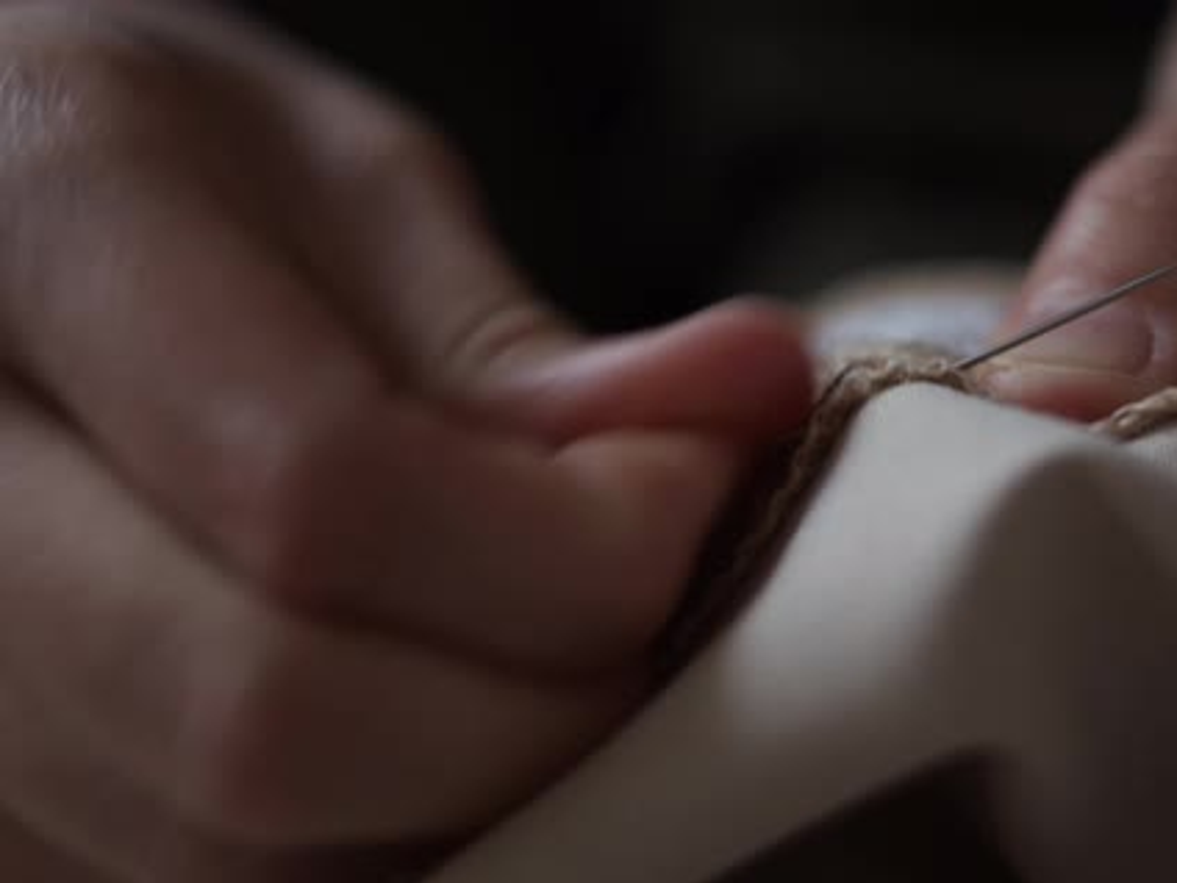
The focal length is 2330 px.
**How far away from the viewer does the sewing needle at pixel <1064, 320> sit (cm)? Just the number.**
19.4

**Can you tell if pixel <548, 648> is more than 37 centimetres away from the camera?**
no

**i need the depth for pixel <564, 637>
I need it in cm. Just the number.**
16.3

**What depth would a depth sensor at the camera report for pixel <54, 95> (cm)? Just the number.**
18.3

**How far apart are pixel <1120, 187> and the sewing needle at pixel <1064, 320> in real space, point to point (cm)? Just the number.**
3.2

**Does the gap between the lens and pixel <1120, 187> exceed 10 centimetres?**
yes

